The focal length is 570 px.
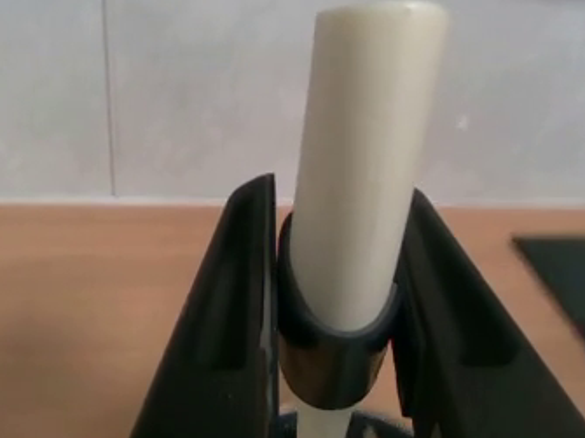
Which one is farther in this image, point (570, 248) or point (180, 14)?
point (570, 248)

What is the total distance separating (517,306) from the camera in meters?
0.641

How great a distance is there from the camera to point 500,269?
0.685m

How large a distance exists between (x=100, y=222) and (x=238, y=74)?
22.1 centimetres

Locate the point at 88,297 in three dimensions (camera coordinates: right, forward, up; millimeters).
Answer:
(-193, 532, -74)

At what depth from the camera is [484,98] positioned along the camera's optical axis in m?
0.713

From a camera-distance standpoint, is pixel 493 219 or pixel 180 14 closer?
pixel 180 14

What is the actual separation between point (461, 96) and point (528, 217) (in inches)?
8.19

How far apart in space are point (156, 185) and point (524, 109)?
480 mm

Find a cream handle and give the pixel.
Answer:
[372, 164]

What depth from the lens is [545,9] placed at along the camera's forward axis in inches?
25.49

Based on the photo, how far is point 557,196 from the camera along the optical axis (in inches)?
33.43

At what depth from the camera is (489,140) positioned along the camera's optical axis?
760 mm

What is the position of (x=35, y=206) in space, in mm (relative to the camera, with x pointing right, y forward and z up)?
(-281, 615, 13)

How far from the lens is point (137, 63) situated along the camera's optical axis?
1.949ft

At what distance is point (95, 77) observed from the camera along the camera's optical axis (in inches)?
23.42

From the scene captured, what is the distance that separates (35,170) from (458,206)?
550 millimetres
